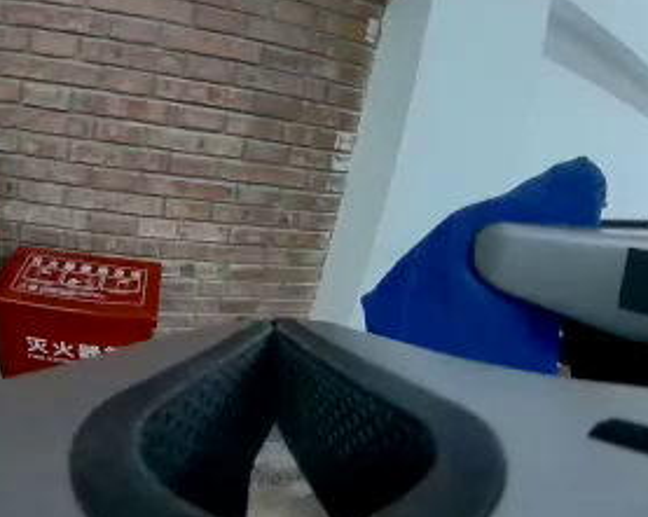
Comparing how far the brick wall seen at (118, 69) and the spot at pixel (183, 176) are from the camera, the farther is the spot at pixel (183, 176).
For the spot at pixel (590, 31) versus the spot at pixel (61, 202), closer to the camera is the spot at pixel (61, 202).
The camera sees the fire extinguisher box seen at (73, 309) at a depth of 0.626 meters.
Going straight from the fire extinguisher box seen at (73, 309) to the brick wall seen at (118, 69) covers 0.531 meters.
